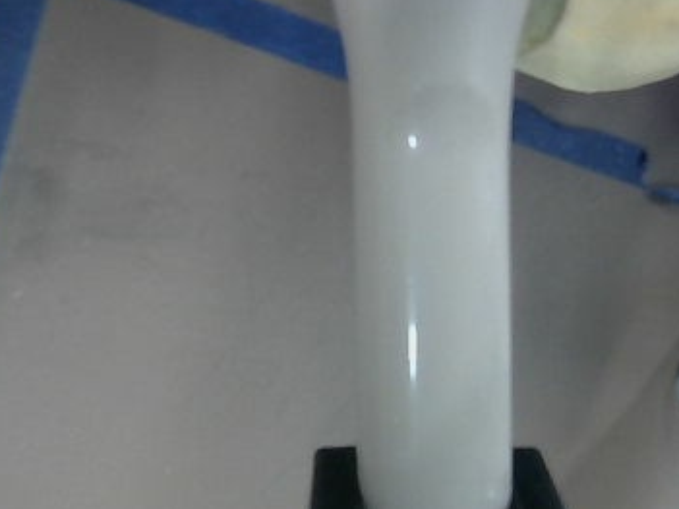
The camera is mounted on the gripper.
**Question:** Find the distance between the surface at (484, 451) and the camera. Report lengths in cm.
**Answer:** 13.8 cm

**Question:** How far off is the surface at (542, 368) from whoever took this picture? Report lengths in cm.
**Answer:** 24.4 cm

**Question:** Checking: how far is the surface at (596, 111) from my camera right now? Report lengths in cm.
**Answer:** 22.4 cm

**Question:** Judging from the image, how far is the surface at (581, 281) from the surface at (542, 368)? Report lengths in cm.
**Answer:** 2.6 cm

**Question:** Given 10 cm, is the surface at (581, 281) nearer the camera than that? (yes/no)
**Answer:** no

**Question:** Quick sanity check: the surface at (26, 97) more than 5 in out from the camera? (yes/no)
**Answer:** yes

